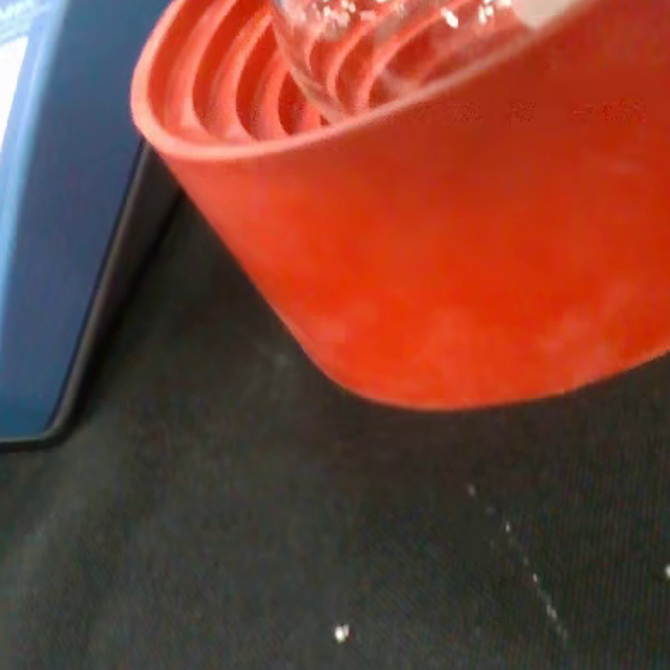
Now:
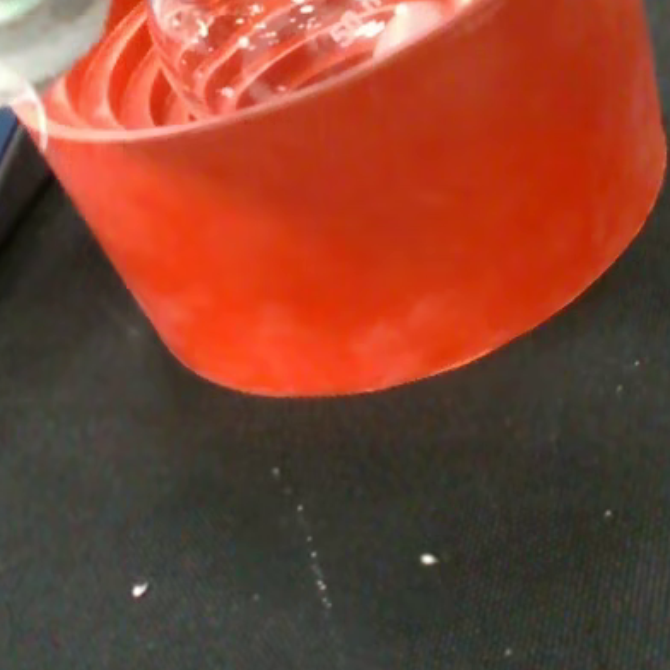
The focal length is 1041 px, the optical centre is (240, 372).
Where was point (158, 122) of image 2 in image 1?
[289, 129]
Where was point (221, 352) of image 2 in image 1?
[389, 368]
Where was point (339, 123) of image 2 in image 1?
[518, 100]
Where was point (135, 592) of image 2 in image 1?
[338, 636]
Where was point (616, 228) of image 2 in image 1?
out of view
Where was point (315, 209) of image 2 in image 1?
[494, 199]
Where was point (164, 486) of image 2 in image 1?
[348, 517]
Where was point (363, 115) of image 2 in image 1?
[544, 87]
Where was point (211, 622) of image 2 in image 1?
[429, 663]
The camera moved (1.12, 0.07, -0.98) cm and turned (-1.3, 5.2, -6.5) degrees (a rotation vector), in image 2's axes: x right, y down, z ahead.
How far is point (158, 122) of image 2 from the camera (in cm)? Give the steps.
Same point in image 1: (289, 129)
Lens distortion: small
With the camera's turn undone = (289, 129) rotated by (1.3, -5.2, 6.5) degrees = (223, 106)
Disparity in x = 223 - 158 = 65 px
Pixels from centre = 223 - 240 = -17 px
Depth = (focal length · move right - pixels from centre · move ahead) / disparity = (1041 · 1.12 - (-17) · (-0.98)) / 65 = (1165.92 - 16.66) / 65 = 1149.26 / 65 = 17.7 cm
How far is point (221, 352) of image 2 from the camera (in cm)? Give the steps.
Same point in image 1: (389, 368)
Lens distortion: small
With the camera's turn undone = (389, 368) rotated by (1.3, -5.2, 6.5) degrees = (295, 356)
Disparity in x = 295 - 221 = 74 px
Pixels from centre = 295 - 240 = 55 px
Depth = (focal length · move right - pixels from centre · move ahead) / disparity = (1041 · 1.12 - 55 · (-0.98)) / 74 = (1165.92 - (-53.9)) / 74 = 1219.82 / 74 = 16.5 cm
